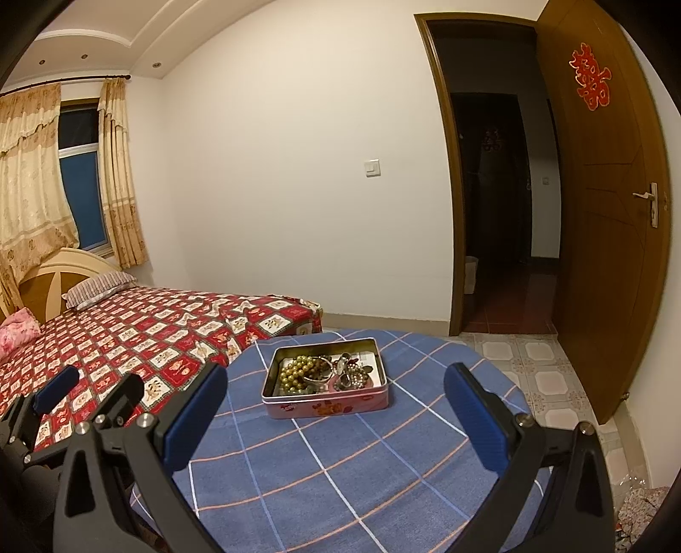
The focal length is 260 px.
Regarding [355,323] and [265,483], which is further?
[355,323]

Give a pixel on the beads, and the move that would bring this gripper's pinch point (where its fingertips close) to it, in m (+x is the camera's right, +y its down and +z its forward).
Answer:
(296, 374), offset (-0.065, 0.109, 0.307)

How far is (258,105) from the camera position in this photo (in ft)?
4.80

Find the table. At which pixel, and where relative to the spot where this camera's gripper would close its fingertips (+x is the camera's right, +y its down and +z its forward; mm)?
(341, 477), offset (10, 202, 142)

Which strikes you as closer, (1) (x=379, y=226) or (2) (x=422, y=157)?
(2) (x=422, y=157)

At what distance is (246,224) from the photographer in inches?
73.13

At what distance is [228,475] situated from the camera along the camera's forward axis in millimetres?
274

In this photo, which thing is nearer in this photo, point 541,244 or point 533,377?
point 533,377

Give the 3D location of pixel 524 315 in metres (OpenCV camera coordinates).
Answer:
(1.468, 0.194, 1.596)

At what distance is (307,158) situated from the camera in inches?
59.02

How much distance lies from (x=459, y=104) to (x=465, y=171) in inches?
32.56

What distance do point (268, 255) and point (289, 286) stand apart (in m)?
0.28

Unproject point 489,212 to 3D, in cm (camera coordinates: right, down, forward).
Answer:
(176.6, -88.6, 246.6)

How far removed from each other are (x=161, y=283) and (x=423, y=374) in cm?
253.0

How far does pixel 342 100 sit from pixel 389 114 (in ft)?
1.01

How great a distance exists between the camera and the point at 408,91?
1.11m

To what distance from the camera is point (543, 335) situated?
131.1 centimetres

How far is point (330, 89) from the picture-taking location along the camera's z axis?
1.26 meters

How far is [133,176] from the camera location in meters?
1.72

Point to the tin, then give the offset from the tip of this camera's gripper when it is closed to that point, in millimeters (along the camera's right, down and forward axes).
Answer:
[325, 403], offset (-12, 135, 243)
